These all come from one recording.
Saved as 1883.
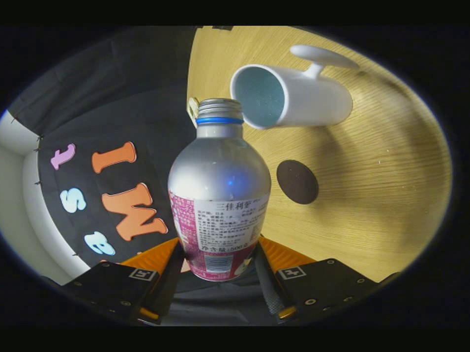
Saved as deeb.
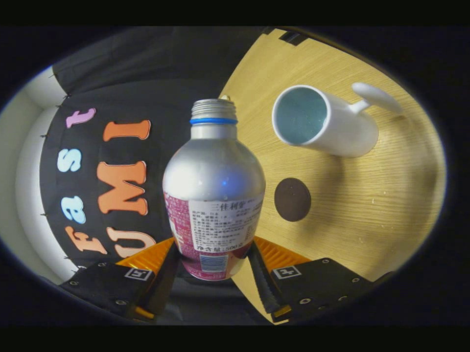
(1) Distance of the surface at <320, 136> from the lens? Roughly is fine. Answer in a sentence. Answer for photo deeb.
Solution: By my estimate, the surface at <320, 136> is 96 mm from the camera.
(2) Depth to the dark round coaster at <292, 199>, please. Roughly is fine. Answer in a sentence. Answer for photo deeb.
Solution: Seen from the camera, the dark round coaster at <292, 199> lies at a depth of 227 mm.
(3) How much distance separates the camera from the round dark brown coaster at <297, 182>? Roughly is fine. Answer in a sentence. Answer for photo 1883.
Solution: Seen from the camera, the round dark brown coaster at <297, 182> lies at a depth of 221 mm.
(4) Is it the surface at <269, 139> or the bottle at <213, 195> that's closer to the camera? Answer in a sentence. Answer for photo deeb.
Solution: Looking at the surface at <269, 139> and the bottle at <213, 195>, the camera sits closer to the bottle at <213, 195>.
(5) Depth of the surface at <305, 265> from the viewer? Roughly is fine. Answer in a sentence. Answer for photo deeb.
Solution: The estimated depth of the surface at <305, 265> from the camera is 76 mm.
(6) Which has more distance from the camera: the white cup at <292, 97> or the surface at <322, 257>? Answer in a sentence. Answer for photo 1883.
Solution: Ranking the surface at <322, 257> and the white cup at <292, 97> by depth, the farther comes out as the surface at <322, 257>.
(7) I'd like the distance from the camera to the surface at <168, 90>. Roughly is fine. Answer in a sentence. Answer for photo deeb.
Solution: Measured from the camera, the surface at <168, 90> is 539 mm away.
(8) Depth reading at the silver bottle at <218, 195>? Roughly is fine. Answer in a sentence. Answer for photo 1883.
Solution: The distance between the lens and the silver bottle at <218, 195> is 77 mm.
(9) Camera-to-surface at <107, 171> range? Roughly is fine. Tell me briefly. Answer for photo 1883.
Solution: The depth of the surface at <107, 171> is 494 mm.
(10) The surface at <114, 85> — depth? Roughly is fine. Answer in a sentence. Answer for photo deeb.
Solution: Measured from the camera, the surface at <114, 85> is 440 mm away.
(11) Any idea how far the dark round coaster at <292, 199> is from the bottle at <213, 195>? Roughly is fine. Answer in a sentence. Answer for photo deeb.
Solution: Going straight from the dark round coaster at <292, 199> to the bottle at <213, 195> covers 181 mm.
